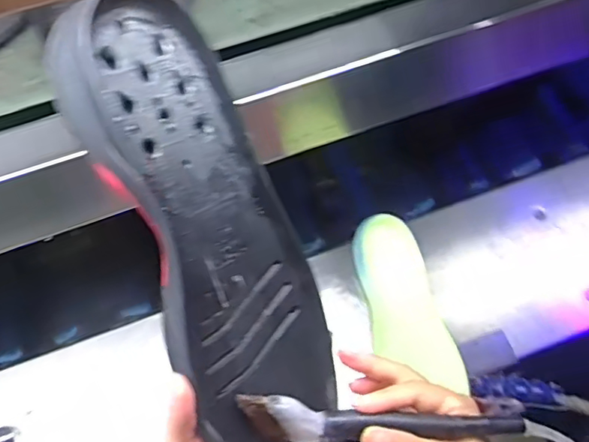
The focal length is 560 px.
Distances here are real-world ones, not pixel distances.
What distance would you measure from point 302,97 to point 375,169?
0.172m

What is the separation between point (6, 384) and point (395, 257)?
568 millimetres

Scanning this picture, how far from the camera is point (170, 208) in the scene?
326 millimetres

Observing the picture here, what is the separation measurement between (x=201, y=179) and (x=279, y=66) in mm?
146

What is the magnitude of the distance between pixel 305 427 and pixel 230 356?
64 mm

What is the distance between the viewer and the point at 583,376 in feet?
3.475

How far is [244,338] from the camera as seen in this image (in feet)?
1.186

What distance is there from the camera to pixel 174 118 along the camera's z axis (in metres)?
0.335

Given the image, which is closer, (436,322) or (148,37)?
(148,37)

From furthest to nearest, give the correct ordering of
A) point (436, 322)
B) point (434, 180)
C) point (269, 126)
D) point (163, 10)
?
point (434, 180) > point (269, 126) > point (436, 322) > point (163, 10)

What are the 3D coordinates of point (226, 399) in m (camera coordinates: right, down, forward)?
(-0.043, 0.112, 0.344)

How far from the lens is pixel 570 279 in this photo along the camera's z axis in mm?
818

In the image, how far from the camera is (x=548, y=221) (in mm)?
860

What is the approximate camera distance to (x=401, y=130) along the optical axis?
930 millimetres

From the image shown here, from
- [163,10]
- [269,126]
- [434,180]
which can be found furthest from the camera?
[434,180]

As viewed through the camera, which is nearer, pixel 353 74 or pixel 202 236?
pixel 202 236

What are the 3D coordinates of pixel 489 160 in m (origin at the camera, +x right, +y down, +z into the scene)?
(0.331, -0.102, 0.961)

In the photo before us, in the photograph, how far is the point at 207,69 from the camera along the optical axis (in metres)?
0.345

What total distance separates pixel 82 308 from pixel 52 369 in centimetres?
10.5

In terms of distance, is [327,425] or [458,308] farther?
[458,308]

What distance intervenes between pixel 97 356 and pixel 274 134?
40.9 centimetres

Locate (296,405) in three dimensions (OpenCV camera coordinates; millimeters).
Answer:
(1, 114, 340)

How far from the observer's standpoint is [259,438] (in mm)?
351
